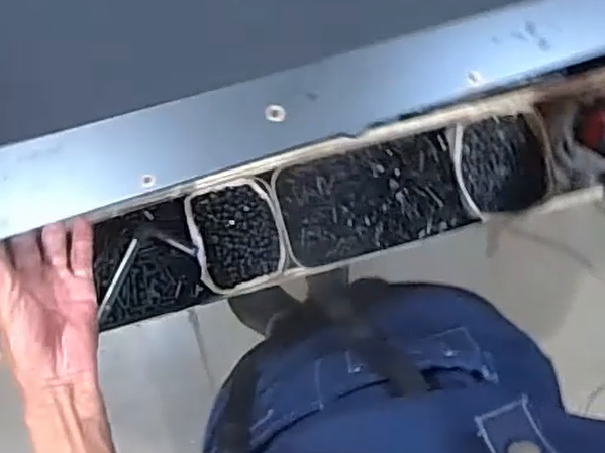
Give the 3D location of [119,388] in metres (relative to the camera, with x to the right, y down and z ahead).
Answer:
(-0.390, 0.347, 1.488)

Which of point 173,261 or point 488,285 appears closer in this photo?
point 173,261

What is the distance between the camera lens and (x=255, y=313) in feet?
4.678

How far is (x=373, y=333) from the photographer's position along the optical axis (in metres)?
0.622

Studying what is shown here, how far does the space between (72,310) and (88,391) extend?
6.9 cm

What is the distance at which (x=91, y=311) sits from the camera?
57.9cm

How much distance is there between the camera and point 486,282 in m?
1.485

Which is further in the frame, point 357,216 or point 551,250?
point 551,250

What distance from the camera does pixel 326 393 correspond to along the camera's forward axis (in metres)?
0.543

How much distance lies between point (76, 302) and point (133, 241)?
9.54 inches

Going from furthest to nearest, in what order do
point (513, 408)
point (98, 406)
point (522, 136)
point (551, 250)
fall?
point (551, 250) → point (522, 136) → point (98, 406) → point (513, 408)

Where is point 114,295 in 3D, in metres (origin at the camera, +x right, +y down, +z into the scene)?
(-0.221, 0.081, 0.818)

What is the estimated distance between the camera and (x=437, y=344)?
1.963 feet

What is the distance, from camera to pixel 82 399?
544 millimetres

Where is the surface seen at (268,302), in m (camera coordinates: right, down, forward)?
(-0.070, 0.153, 1.420)

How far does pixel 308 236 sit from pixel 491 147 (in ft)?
0.772

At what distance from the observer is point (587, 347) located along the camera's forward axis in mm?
1473

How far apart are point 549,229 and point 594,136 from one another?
569 mm

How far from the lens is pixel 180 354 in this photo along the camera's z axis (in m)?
1.472

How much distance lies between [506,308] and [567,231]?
201 mm

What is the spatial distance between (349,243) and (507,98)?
24.1cm

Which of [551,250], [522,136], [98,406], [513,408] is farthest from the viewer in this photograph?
[551,250]
